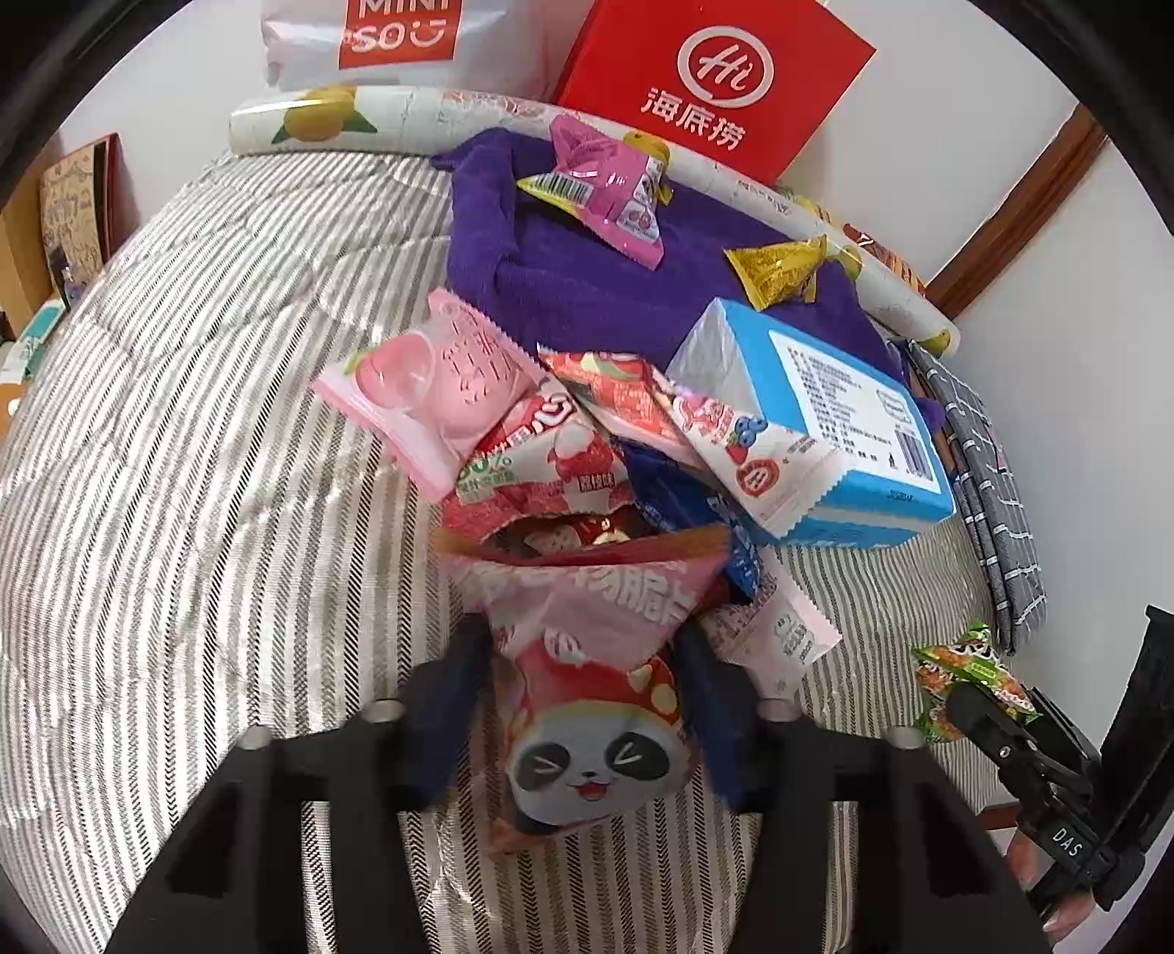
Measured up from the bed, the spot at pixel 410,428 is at 2.9 cm.
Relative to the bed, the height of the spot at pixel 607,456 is 2.7 cm.
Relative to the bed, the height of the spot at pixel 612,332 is 2.6 cm.
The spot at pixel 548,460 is 2.4 cm above the bed.
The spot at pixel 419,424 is 2.9 cm above the bed.
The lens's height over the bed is 13.8 cm.
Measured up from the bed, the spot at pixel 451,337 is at 3.7 cm.
